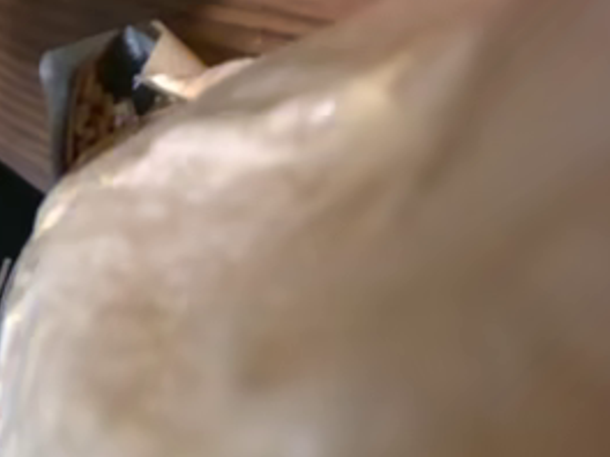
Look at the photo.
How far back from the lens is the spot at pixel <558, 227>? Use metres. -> 0.098 metres.
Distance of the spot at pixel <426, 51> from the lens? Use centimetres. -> 10.8 centimetres.
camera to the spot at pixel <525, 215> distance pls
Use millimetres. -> 99 millimetres.
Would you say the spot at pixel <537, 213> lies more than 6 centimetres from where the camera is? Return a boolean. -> True
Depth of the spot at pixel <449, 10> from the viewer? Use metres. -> 0.108 metres.
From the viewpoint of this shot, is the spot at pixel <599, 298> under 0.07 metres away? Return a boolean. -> False
